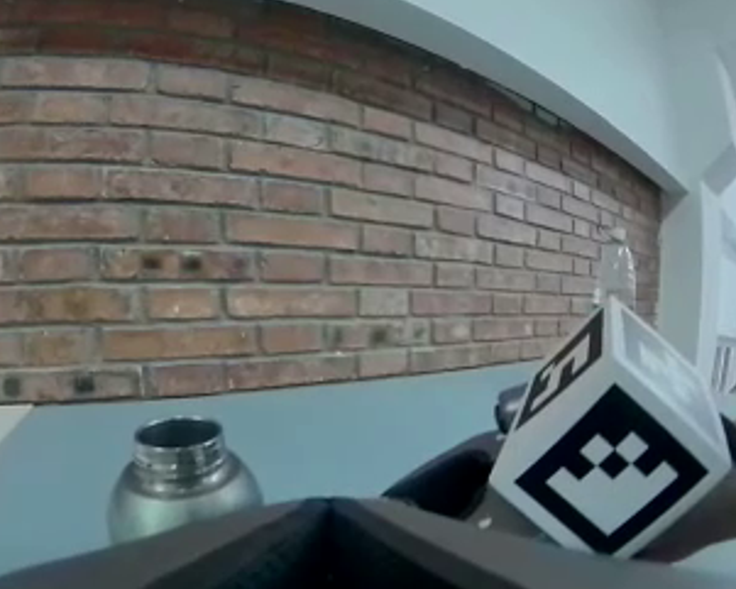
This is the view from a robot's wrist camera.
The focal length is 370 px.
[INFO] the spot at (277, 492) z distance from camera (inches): 11.3
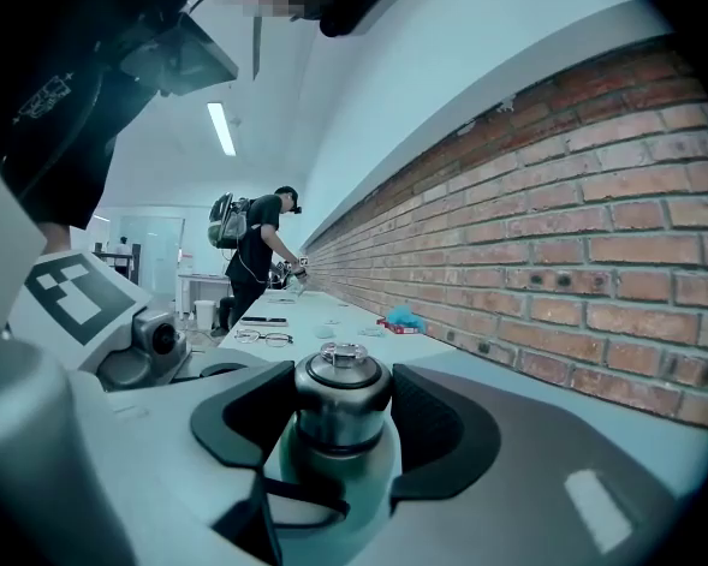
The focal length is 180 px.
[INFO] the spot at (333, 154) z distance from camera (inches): 56.4
